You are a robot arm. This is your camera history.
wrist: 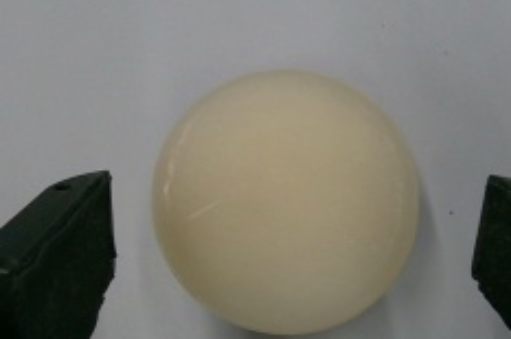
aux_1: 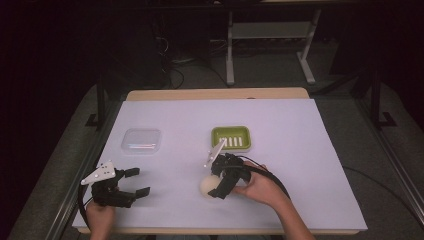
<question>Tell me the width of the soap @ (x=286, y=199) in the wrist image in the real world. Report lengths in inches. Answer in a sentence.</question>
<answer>I'd put it at 2.5 inches.</answer>
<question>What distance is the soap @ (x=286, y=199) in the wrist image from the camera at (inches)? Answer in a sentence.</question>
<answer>It's roughly 4.2 inches from the lens.</answer>
